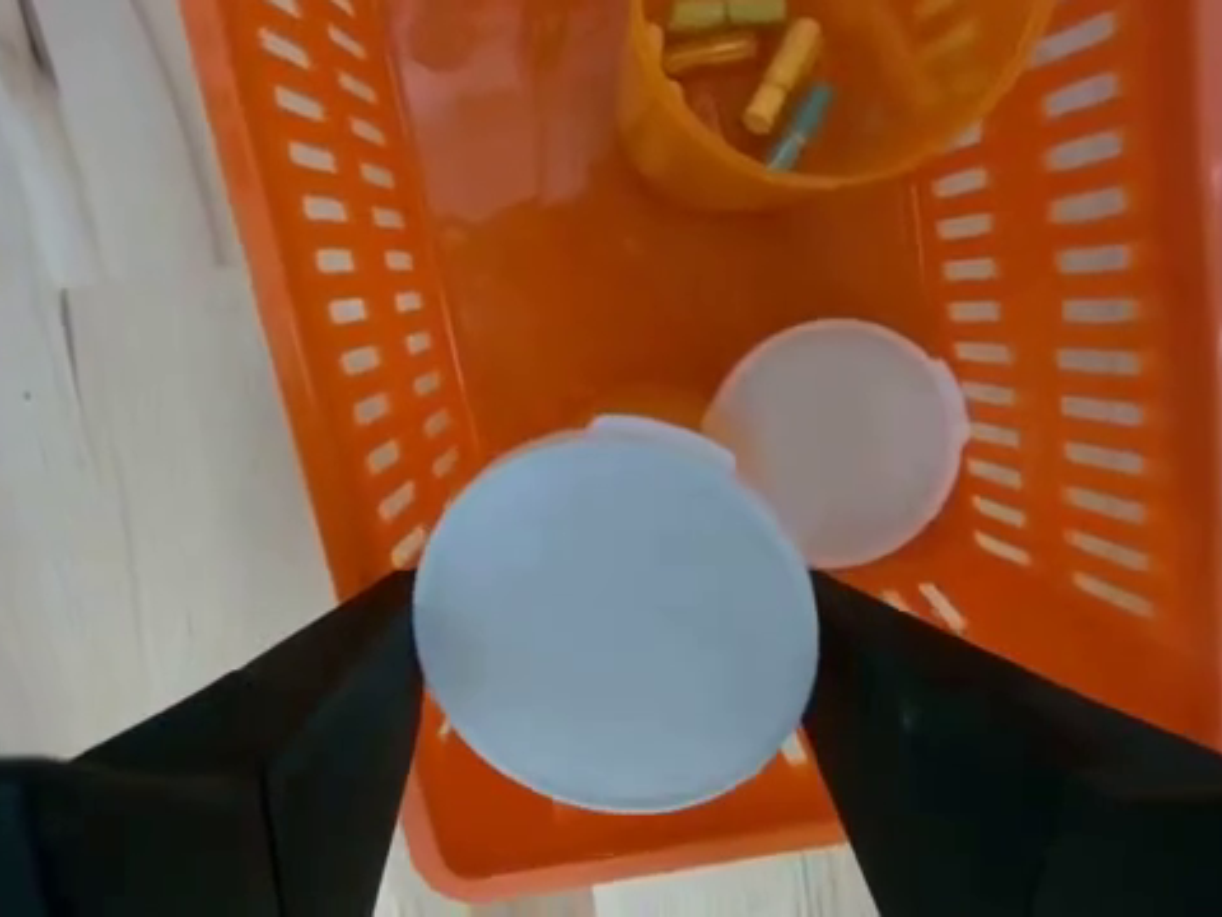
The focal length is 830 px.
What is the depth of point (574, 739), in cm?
8.4
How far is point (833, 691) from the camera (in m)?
0.090
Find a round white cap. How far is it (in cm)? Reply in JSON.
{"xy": [833, 439], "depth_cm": 14.7}
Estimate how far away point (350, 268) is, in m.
0.114
